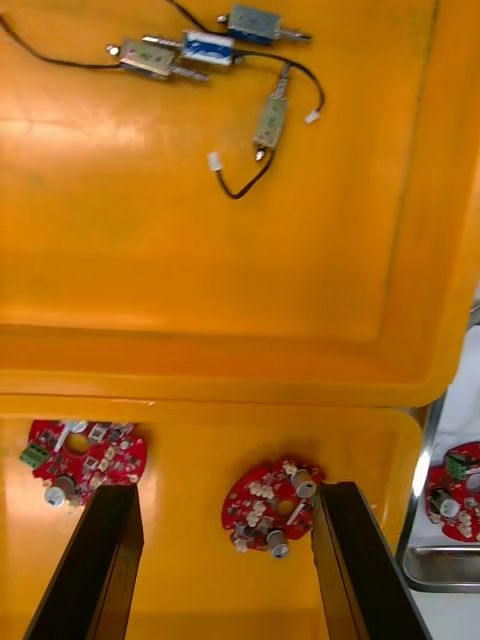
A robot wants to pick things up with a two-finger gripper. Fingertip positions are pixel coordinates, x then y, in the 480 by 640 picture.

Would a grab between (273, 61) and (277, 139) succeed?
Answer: No

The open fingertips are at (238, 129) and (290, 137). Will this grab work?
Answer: Yes

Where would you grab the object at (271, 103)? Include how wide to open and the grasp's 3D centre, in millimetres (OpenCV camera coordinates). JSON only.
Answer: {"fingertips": [[238, 122], [292, 140]], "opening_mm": 37, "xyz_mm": [23, -116, 254]}

